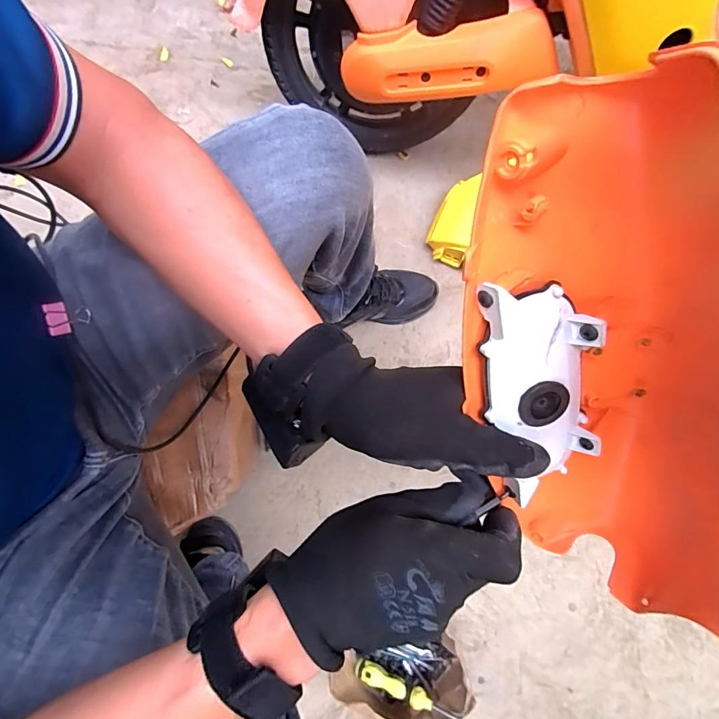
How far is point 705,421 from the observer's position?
0.207 meters

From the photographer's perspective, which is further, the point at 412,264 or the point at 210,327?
the point at 412,264

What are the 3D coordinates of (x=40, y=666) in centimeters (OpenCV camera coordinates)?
(-22.2, 21.3, 27.6)

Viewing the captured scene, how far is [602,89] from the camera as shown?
0.514 ft

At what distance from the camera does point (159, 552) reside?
377 millimetres

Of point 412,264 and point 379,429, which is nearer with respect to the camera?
point 379,429

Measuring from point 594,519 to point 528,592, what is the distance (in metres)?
0.504

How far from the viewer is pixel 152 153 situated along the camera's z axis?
232 mm

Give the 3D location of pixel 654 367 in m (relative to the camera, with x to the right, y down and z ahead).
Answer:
(0.166, 0.005, 0.228)

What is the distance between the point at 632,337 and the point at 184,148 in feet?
0.923

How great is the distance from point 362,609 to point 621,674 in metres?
0.756

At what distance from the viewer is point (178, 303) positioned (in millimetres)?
342

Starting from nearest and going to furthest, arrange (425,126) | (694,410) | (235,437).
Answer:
(694,410), (235,437), (425,126)

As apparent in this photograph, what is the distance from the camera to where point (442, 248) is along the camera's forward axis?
2.531 ft

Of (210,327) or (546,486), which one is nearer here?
(546,486)

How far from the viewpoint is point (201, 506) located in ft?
1.680

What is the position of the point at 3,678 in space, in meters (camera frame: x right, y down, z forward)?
(-0.243, 0.217, 0.270)

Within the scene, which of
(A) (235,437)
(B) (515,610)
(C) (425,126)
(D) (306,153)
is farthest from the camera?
(C) (425,126)

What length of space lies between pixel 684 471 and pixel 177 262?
0.321 meters

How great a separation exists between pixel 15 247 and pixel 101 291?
8.9 cm

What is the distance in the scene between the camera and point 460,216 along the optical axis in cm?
75.6

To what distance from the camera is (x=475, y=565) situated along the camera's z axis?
213 mm

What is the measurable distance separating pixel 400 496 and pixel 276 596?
0.299 ft
